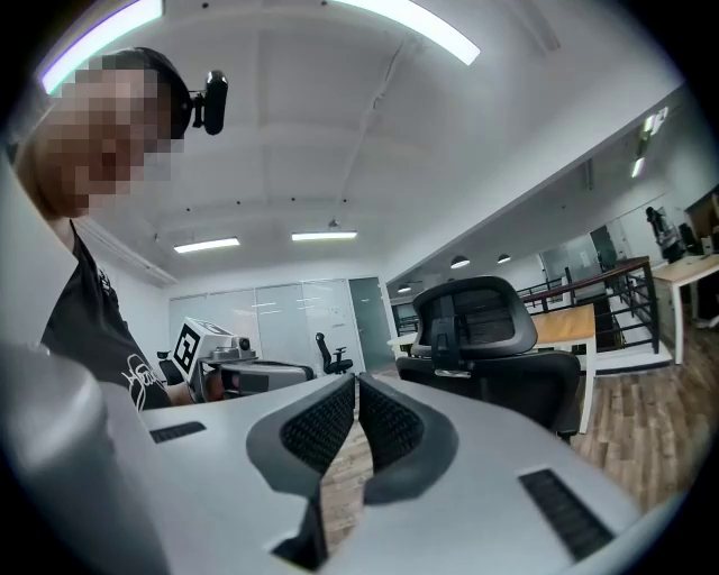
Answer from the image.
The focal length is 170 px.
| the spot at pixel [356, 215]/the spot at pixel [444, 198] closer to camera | the spot at pixel [444, 198] |
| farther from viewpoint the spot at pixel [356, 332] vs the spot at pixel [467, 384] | the spot at pixel [356, 332] |
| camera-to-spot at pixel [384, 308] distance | 4.45 m |
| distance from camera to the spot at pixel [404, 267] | 3.89 m |
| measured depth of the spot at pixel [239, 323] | 3.23 m |
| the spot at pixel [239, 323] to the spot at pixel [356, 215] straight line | 3.60 m |
